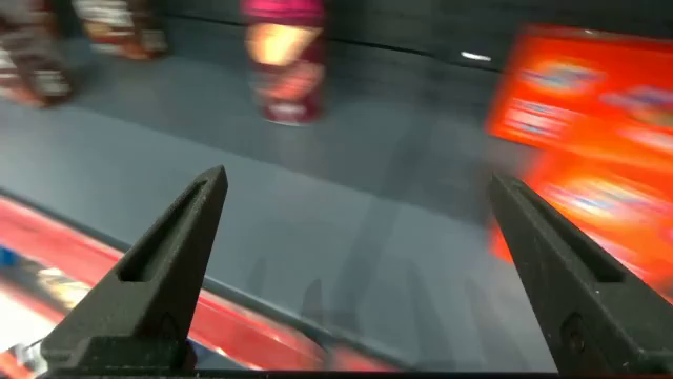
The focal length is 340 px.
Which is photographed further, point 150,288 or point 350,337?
point 350,337

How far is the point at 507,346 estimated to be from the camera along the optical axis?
20.5 centimetres

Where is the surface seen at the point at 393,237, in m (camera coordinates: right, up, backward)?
(0.041, -0.036, -0.250)

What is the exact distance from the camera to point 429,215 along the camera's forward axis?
10.36 inches

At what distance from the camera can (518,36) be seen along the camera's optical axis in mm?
331

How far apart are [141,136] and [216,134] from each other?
2.81 inches

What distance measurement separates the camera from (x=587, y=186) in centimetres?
19.6

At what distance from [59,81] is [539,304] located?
0.482 m

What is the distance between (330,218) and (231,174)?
9.9cm

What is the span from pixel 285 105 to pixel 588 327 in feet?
1.034

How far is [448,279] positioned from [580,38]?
8.87 inches

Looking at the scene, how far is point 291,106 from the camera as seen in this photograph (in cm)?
35.1

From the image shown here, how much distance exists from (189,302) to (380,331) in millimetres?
153

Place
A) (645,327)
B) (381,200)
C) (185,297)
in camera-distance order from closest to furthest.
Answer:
(645,327)
(185,297)
(381,200)

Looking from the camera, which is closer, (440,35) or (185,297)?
(185,297)

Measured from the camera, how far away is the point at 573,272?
80mm

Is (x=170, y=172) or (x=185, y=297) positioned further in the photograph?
(x=170, y=172)

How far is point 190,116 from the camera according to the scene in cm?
35.6

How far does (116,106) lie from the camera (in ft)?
1.203

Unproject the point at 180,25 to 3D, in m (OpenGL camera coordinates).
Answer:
(-0.207, 0.214, -0.457)

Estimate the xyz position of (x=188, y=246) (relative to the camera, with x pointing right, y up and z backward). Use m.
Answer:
(-0.039, -0.016, -0.092)

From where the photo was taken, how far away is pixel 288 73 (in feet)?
1.073

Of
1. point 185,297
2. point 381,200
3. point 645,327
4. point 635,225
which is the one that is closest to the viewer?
point 645,327
